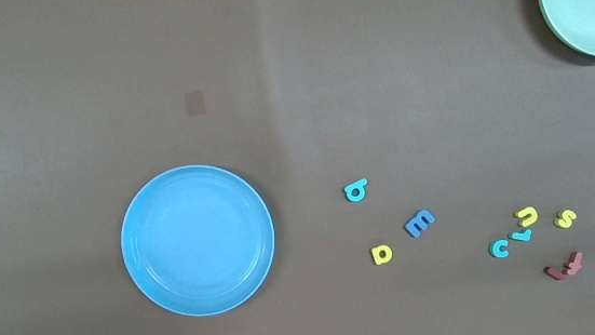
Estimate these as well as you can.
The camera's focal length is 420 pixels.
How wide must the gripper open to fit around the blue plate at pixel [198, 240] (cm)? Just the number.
19.9

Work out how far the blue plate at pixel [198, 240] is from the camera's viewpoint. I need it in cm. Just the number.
56.1

